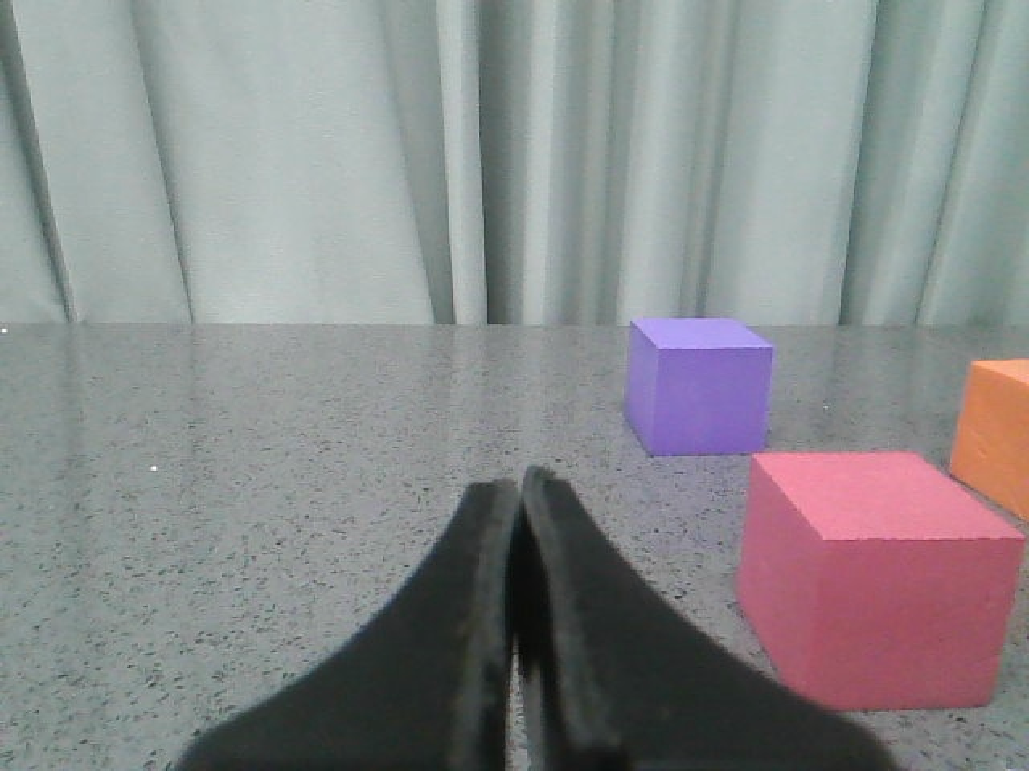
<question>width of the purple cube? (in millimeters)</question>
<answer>The purple cube: about 79 millimeters.</answer>
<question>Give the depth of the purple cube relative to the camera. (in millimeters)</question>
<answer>Estimated at 407 millimeters.</answer>
